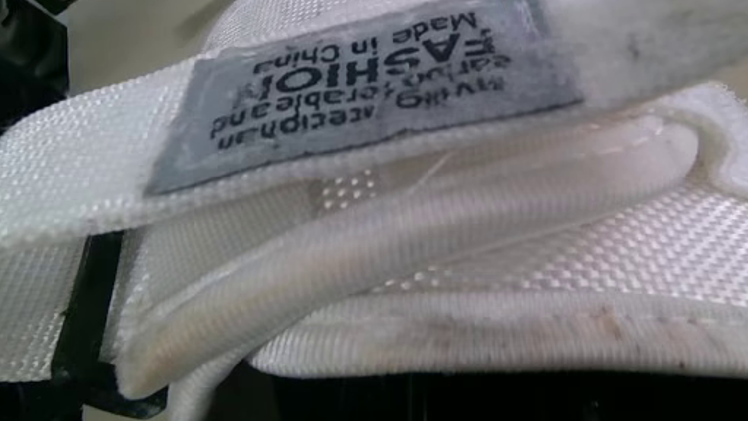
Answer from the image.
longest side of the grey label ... 4.3 cm
